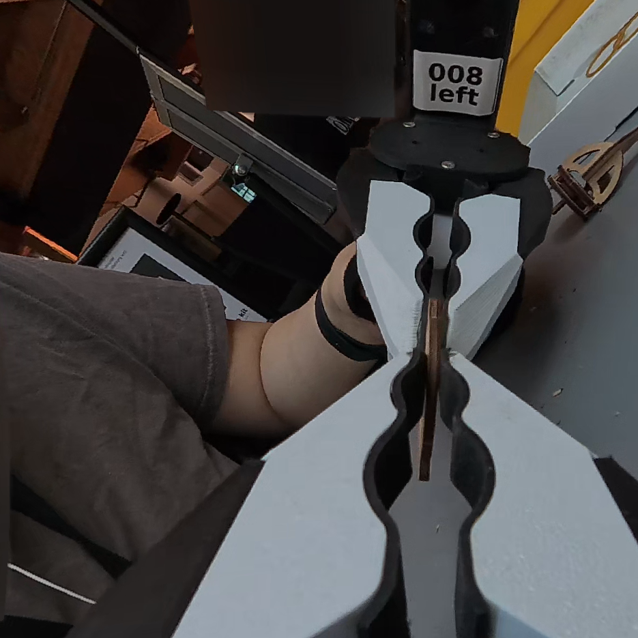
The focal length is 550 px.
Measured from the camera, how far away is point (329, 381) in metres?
0.438

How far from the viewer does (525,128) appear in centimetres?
41.9

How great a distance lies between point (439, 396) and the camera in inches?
4.84

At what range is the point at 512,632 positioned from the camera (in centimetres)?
5.9

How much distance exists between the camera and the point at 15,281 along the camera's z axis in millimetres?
448

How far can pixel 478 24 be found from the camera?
0.769 feet

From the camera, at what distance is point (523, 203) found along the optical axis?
223mm

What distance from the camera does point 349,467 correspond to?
0.092 metres
